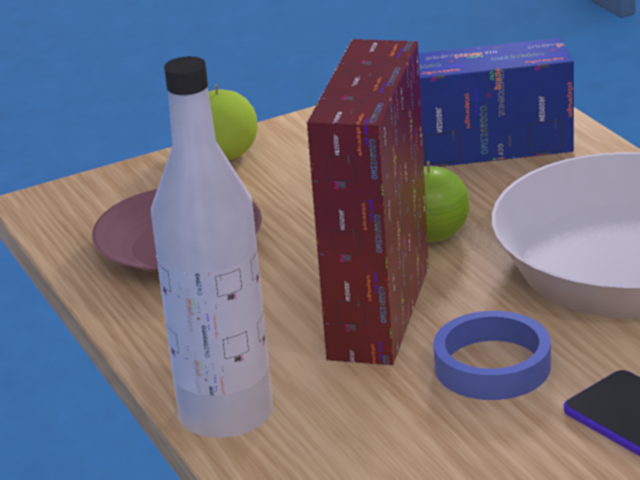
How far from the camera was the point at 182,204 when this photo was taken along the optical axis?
4.297 feet

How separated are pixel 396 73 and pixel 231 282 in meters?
0.231

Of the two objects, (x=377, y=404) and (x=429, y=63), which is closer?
(x=377, y=404)

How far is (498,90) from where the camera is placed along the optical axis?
5.683 feet

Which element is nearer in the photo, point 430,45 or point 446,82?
point 446,82

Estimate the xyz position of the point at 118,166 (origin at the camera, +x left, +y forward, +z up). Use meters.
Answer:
(0.204, 1.817, 0.074)

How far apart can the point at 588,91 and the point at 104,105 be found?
39.43 inches

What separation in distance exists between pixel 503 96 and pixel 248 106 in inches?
9.99

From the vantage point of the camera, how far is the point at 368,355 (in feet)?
4.830

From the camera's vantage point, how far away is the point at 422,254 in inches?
61.74

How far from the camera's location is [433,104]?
1.732 m

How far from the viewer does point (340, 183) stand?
4.580 feet

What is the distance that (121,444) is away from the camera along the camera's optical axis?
2714mm

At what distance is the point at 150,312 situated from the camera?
1.570 m

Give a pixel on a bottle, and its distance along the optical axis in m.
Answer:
[209,270], 1.327 m

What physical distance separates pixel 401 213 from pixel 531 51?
1.168 ft

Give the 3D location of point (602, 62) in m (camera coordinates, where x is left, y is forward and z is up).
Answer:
(-0.592, 3.769, 0.372)
